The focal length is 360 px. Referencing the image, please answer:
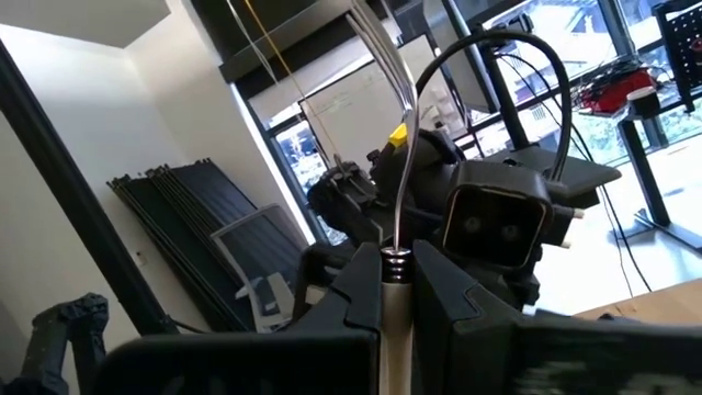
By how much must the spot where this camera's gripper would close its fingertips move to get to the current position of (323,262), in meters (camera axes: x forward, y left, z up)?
(0.091, 0.030, -0.018)

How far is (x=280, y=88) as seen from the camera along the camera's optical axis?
3.299 metres

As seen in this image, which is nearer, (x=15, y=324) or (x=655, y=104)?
(x=655, y=104)

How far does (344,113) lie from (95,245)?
2.547 metres

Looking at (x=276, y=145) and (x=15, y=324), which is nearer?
(x=15, y=324)

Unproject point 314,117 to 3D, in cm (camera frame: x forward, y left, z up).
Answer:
(294.1, 36.0, 65.5)

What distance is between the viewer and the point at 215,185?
10.144 feet

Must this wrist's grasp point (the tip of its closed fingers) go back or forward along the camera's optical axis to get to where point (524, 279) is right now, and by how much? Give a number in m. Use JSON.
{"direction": "forward", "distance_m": 0.084}

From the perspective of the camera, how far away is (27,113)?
0.451 m

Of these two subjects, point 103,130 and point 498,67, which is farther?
point 103,130

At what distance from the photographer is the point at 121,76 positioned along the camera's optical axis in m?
3.186

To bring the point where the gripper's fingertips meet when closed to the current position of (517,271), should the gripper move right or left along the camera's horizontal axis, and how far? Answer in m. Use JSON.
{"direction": "right", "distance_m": 0.075}

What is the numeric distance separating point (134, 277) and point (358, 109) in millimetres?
2559

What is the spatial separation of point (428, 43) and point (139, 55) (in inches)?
104.49

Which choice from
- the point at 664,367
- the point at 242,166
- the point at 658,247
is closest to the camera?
the point at 664,367

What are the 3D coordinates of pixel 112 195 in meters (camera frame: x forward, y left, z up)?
(2.582, 1.798, 0.011)

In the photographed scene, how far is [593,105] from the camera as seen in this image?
6.799 feet

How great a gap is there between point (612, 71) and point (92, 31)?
3871 mm

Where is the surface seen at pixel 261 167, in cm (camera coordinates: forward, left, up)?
(336.2, 91.0, 28.3)

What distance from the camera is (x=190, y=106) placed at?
3.329 metres

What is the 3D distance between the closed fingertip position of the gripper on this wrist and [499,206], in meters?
0.095

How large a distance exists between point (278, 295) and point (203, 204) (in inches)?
45.46

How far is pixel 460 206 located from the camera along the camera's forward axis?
18.7 centimetres

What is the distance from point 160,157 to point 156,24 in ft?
4.169

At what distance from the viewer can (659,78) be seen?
66.53 inches

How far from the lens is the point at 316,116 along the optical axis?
294.3 cm

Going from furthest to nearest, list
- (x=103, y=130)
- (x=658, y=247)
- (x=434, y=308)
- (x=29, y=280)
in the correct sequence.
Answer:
(x=103, y=130)
(x=29, y=280)
(x=658, y=247)
(x=434, y=308)
